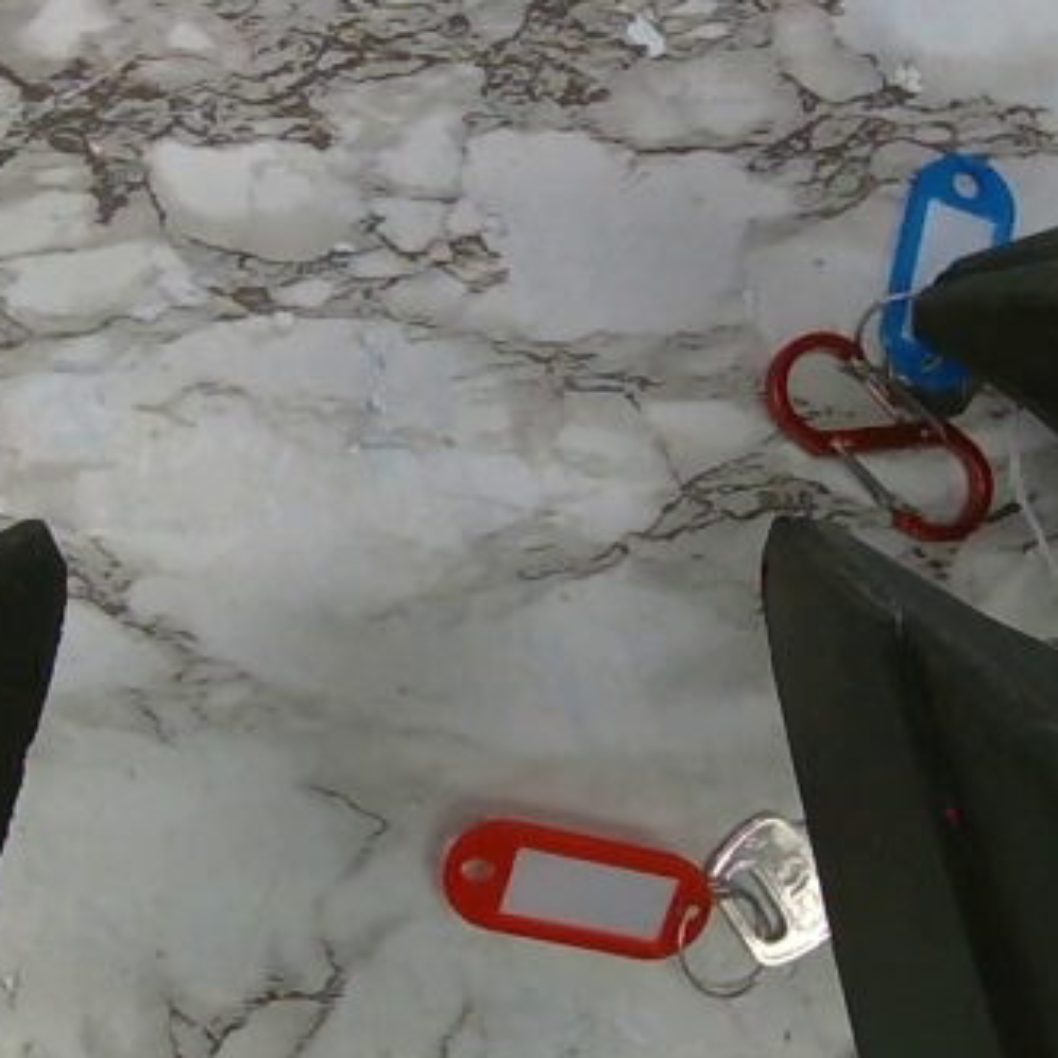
[request] Which side of the blue clip, right or left as the camera sees it, would you poke so that it slides closer to the red-tagged key at x=521, y=877?
[reply] right
[request] If this photo were mirrored left-to-right, would the red-tagged key at x=521, y=877 appear on the right or left of the blue clip?
[reply] right
